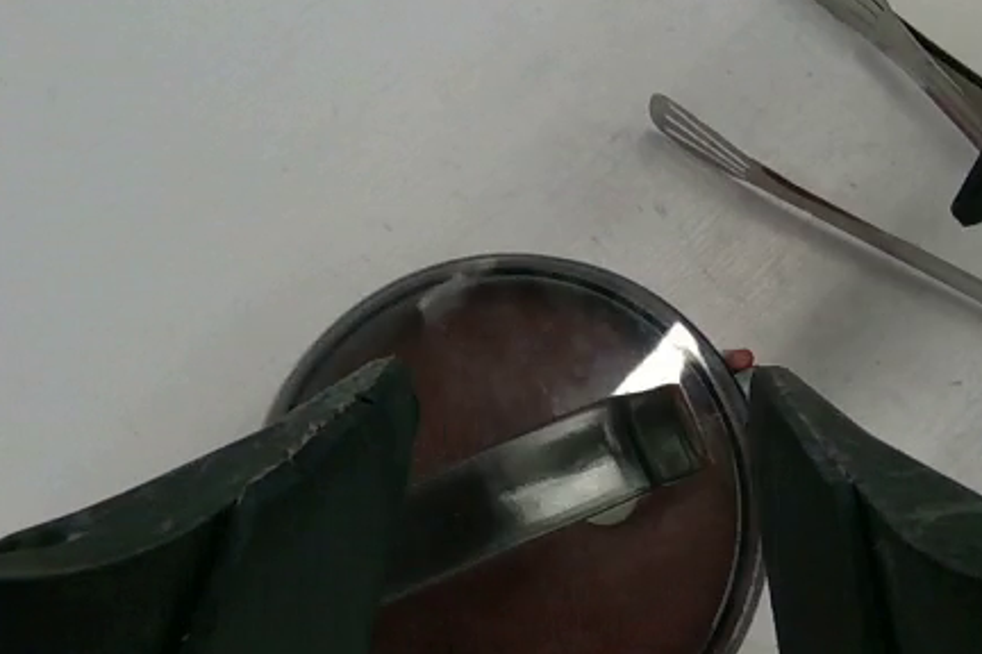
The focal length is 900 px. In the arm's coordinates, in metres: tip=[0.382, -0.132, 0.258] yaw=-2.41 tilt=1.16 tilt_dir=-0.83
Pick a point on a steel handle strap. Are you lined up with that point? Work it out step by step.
Steel handle strap: pixel (546, 478)
Going straight down, the gripper lands at: (600, 430)
Error right in the picture ~ -0.012 m
Error up in the picture ~ -0.011 m
Picture right, in the arm's axes = (cos(yaw), sin(yaw)) = (cos(-2.41), sin(-2.41)) = (-0.744, -0.668)
Picture up, in the arm's axes = (-sin(yaw), cos(yaw)) = (0.668, -0.744)
Move = error right * picture right + error up * picture up = -0.012 * (-0.744, -0.668) + (-0.011) * (0.668, -0.744) = (0.002, 0.016) m
New position = tip + move = (0.382, -0.132) + (0.002, 0.016) = (0.384, -0.116) m
Distance to move = sqrt(0.002**2 + 0.016**2) = 0.016 m
Lined up (within 0.02 m)? 0.016 < 0.02, so yes
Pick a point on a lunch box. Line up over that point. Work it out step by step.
Lunch box: pixel (558, 641)
Going straight down, the gripper lands at: (600, 430)
Error right in the picture ~ -0.012 m
Error up in the picture ~ -0.051 m
Picture right, in the arm's axes = (cos(yaw), sin(yaw)) = (cos(-2.41), sin(-2.41)) = (-0.744, -0.668)
Picture up, in the arm's axes = (-sin(yaw), cos(yaw)) = (0.668, -0.744)
Move = error right * picture right + error up * picture up = -0.012 * (-0.744, -0.668) + (-0.051) * (0.668, -0.744) = (-0.025, 0.046) m
New position = tip + move = (0.382, -0.132) + (-0.025, 0.046) = (0.357, -0.086) m
Distance to move = sqrt((-0.025)**2 + 0.046**2) = 0.052 m
Lined up before moving (within 0.02 m)? 0.052 >= 0.02, so no
